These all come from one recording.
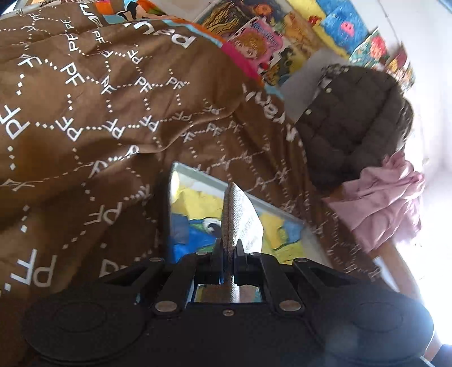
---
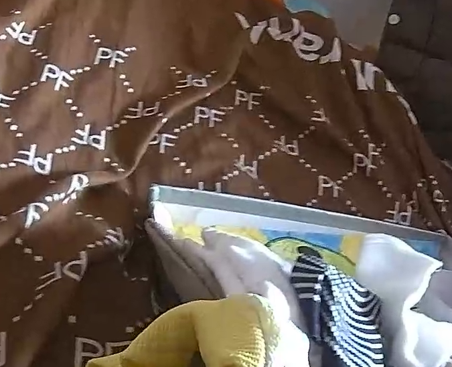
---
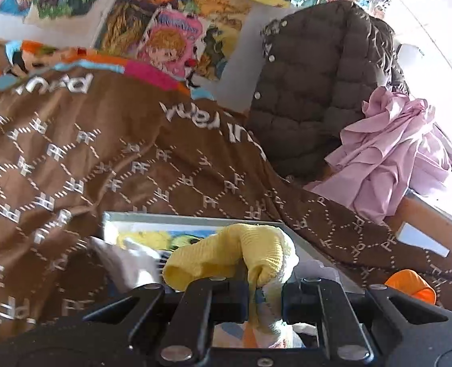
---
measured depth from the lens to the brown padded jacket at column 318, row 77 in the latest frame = 87.1 centimeters
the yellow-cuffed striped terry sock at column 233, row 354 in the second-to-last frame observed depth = 11.1 centimeters
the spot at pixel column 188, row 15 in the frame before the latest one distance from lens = 61.8 centimeters
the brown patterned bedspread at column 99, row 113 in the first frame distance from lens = 22.0 centimeters
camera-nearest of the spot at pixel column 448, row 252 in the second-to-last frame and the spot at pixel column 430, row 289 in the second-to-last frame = the spot at pixel column 430, row 289 in the second-to-last frame
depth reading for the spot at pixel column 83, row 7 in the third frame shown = 86.3 centimeters
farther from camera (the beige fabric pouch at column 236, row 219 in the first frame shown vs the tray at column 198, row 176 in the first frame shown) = the tray
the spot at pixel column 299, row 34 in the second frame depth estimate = 69.3 centimeters
